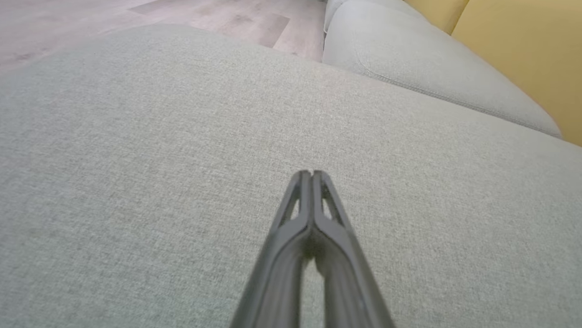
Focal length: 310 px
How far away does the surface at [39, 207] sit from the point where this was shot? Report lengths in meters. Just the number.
0.167

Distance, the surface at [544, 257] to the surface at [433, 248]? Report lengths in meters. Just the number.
0.098

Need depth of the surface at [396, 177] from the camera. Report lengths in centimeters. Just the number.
24.6

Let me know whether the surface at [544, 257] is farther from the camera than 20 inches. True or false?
False.

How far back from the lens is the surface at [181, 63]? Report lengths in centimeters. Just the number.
32.9

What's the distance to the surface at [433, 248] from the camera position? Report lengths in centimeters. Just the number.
20.0

